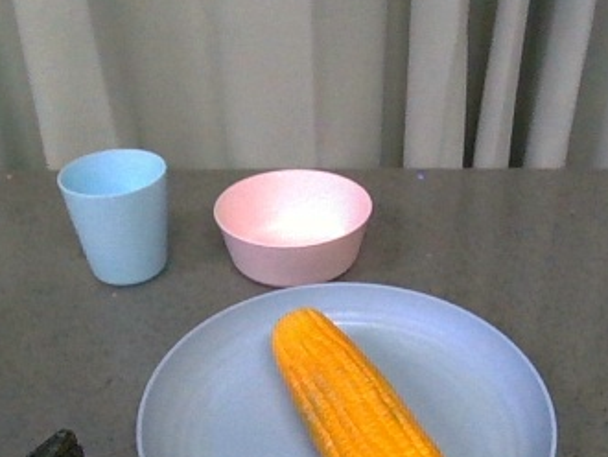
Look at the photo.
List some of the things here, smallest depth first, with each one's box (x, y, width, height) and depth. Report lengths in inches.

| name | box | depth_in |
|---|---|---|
| light blue cup | [57, 149, 111, 137] | 20.0 |
| pink bowl | [214, 170, 158, 117] | 24.1 |

